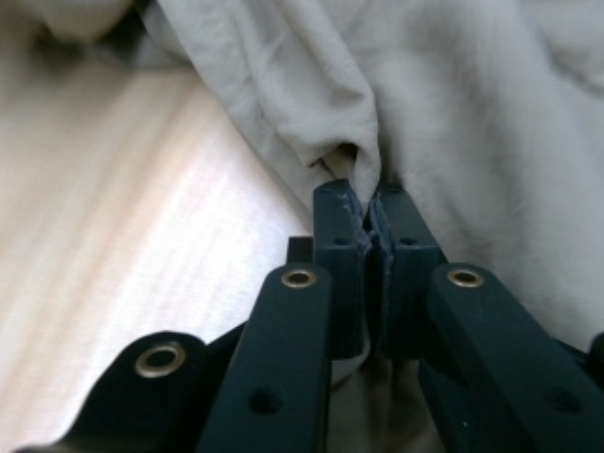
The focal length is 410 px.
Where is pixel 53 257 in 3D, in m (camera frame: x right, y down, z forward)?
(-0.087, 0.011, 0.149)

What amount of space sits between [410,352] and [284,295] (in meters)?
0.035

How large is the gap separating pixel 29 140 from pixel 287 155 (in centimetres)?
12.0

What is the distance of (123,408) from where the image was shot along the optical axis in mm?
54

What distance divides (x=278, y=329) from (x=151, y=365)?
0.020 metres

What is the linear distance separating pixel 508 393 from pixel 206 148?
0.133m

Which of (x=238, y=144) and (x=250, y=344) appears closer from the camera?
(x=250, y=344)

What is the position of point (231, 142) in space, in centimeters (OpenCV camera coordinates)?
(-2.6, -3.2, 15.5)

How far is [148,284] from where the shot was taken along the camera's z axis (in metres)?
0.137

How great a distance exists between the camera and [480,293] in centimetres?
7.1

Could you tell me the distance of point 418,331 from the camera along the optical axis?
8.7 centimetres

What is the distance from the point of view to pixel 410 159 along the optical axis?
11.6cm

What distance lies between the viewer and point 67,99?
7.24 inches

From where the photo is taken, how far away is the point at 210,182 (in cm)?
15.0

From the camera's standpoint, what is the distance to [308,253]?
0.318 ft

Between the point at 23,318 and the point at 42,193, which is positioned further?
the point at 42,193

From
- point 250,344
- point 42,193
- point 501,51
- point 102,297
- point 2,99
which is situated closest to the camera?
point 250,344
